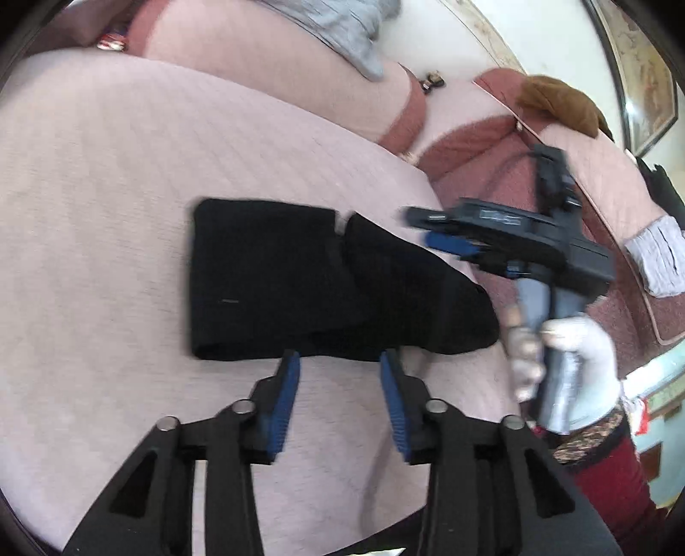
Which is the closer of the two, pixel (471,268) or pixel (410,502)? Pixel (410,502)
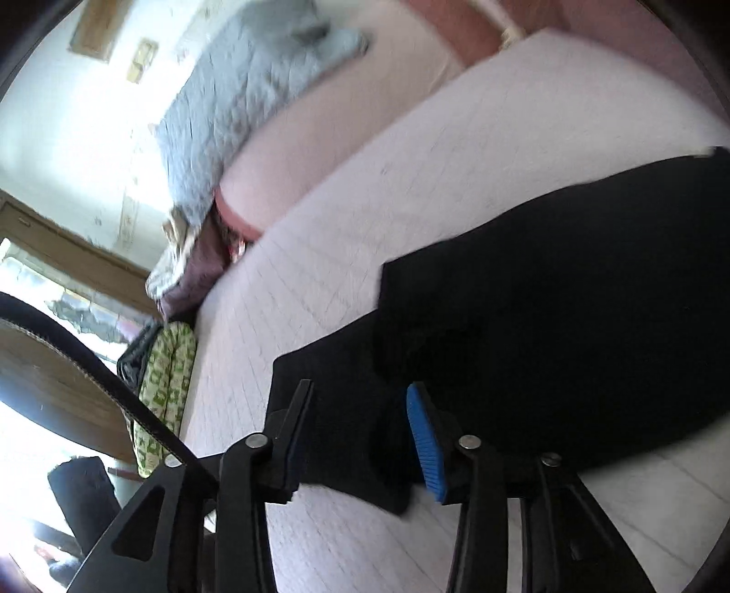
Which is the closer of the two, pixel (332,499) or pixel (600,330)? Pixel (600,330)
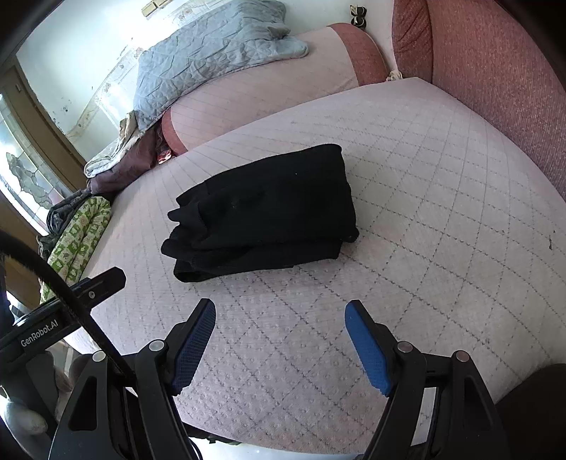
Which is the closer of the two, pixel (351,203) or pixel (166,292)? Pixel (351,203)
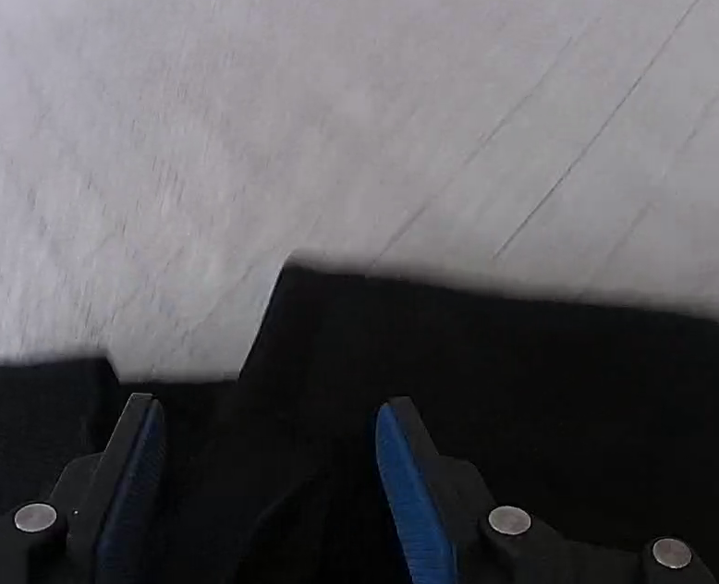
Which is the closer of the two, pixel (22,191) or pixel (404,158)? Pixel (404,158)
